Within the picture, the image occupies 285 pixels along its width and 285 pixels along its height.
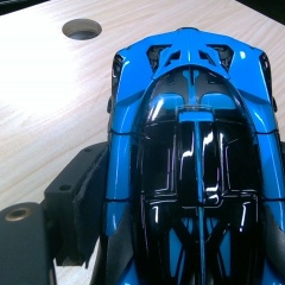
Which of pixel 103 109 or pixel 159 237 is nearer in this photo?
pixel 159 237

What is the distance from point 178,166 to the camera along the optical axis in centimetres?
8.0

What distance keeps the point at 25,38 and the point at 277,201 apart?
33.7 cm

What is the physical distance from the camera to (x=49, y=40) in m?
0.322

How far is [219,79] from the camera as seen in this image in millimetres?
89

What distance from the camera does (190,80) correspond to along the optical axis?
90mm

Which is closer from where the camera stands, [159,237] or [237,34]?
[159,237]

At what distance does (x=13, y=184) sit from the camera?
0.703 ft

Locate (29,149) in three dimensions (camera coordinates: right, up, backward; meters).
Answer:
(-0.097, -0.006, -0.234)

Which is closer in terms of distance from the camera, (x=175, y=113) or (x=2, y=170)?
(x=175, y=113)

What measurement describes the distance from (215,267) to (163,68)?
0.223 feet

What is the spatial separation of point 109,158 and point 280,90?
0.277 m

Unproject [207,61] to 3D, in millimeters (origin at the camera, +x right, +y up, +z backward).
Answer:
(24, 30, -93)

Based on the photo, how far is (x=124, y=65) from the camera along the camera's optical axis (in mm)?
98

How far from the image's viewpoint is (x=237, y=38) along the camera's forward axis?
1.147ft

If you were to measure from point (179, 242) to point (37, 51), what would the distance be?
0.985 ft

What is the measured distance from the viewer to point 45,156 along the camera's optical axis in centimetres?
23.0
